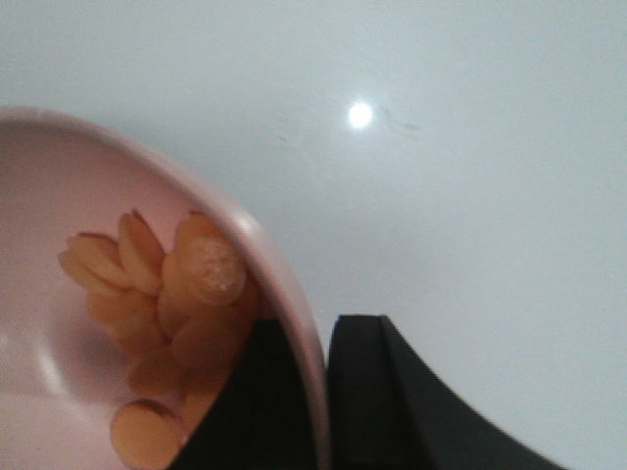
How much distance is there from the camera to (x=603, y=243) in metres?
0.306

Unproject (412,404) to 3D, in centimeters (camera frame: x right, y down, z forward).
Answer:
(1.7, 2.9, 7.8)

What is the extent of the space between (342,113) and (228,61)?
0.326ft

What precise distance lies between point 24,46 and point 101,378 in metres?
0.356

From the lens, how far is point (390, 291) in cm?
31.0

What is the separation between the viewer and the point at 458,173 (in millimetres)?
329

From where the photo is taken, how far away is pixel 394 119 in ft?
1.132

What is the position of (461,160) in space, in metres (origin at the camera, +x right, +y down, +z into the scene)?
(0.103, -0.044, 0.331)

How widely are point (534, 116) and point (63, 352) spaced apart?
31.7 cm

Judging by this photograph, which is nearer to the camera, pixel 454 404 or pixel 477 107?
pixel 454 404

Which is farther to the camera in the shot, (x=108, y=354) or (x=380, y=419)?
(x=108, y=354)

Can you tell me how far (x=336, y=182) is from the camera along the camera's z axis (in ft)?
1.102

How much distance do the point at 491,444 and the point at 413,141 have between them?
0.289m

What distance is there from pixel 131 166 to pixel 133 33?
31.1 cm

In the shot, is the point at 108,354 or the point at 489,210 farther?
the point at 489,210

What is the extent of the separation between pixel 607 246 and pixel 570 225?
0.025 m

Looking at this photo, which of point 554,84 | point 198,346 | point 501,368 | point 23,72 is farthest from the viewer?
point 23,72

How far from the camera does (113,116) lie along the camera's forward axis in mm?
369

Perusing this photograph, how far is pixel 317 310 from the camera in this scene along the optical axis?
31.1cm

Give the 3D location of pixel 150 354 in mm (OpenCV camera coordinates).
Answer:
(-46, 38, 139)

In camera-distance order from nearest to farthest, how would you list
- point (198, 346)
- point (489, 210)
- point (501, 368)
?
1. point (198, 346)
2. point (501, 368)
3. point (489, 210)

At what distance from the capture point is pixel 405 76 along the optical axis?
35.4 cm

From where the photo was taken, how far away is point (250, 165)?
1.136 feet
